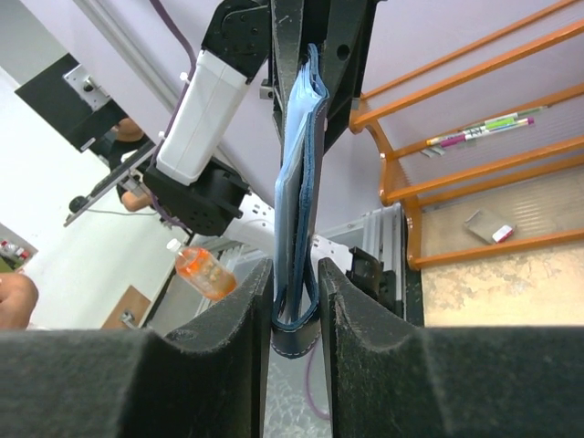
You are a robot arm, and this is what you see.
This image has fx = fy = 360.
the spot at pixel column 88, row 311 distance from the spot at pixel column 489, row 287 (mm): 2684
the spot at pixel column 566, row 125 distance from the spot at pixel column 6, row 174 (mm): 2960
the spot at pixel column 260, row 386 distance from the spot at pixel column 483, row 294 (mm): 574
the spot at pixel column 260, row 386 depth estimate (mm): 92
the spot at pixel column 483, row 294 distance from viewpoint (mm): 571
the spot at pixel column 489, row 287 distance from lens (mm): 572
